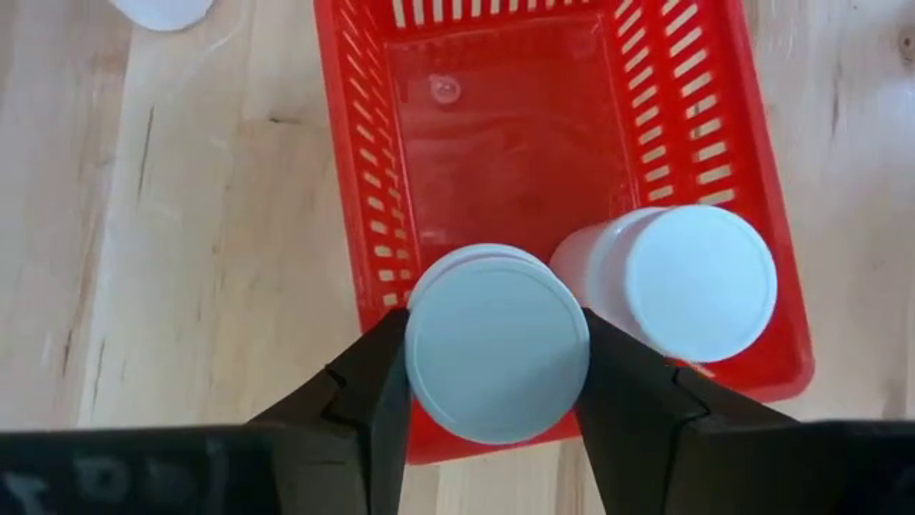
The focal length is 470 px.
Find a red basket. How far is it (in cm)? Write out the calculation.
Location: (363, 170)
Edge pixels: (342, 200), (781, 200)
Apparent size = 781 - 342 = 439 px
Actual size ≈ 11.7 cm
Depth = focal length · actual size / apparent size = 470 · 11.7 / 439 = 12.5 cm
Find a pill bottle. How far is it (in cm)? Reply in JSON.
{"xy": [498, 345], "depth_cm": 8.6}
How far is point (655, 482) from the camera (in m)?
0.07
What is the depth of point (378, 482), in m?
0.07
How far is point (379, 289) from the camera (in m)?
0.12
